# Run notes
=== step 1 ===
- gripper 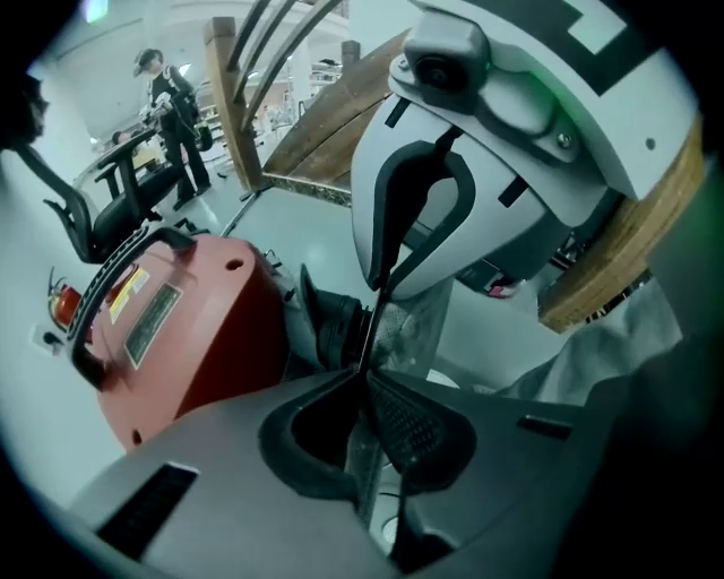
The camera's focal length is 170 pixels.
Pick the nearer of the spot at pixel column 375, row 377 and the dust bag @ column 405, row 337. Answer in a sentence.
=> Pretty sure it's the spot at pixel column 375, row 377.
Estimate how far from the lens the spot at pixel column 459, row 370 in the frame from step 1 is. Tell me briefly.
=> 50.2 cm, roughly.
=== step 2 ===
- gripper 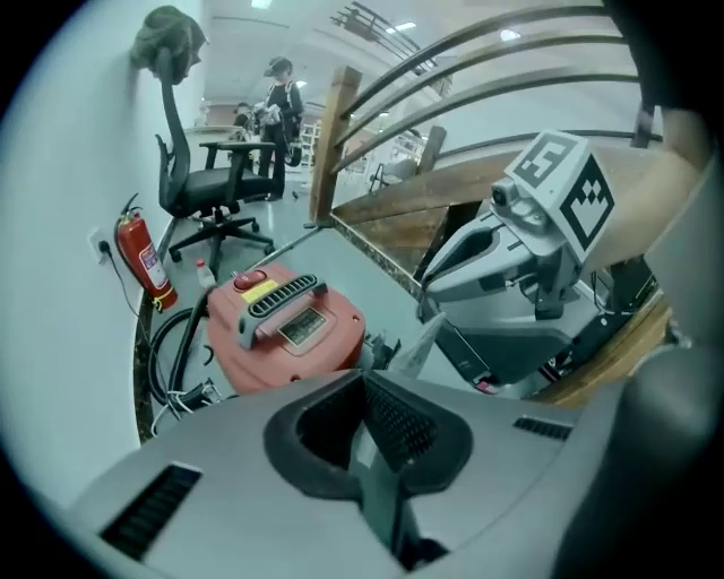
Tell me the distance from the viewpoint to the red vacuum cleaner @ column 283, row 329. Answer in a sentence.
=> I'd estimate 21.9 cm.
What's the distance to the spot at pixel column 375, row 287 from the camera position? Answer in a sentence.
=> That's 105.7 cm.
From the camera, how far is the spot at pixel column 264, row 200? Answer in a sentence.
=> Its depth is about 170.8 cm.
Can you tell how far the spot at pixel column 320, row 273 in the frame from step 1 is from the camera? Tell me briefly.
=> 69.6 cm, roughly.
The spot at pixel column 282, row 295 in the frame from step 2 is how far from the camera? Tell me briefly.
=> Close to 20.8 cm.
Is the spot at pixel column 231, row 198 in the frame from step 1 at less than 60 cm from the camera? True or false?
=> False.
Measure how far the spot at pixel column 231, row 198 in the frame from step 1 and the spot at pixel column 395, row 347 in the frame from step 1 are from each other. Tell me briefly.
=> Estimated: 162.3 cm.
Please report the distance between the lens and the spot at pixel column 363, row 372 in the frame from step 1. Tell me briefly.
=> 11.3 cm or so.
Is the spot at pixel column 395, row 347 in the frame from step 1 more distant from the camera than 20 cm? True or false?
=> False.
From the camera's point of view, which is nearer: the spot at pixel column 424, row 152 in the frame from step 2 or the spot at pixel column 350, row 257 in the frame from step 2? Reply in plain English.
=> The spot at pixel column 350, row 257 in the frame from step 2, by the look of it.
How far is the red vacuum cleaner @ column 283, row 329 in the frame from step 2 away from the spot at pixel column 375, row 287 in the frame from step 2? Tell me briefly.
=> 86.1 cm
